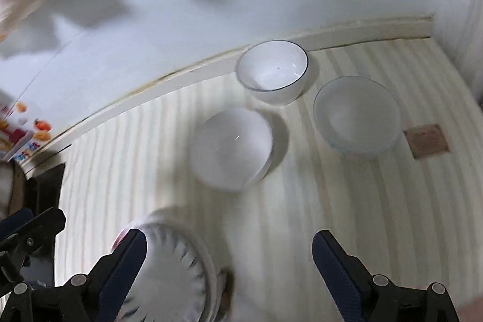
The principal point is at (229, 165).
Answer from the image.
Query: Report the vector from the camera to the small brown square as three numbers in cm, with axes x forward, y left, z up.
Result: 25.9, -30.4, 4.4
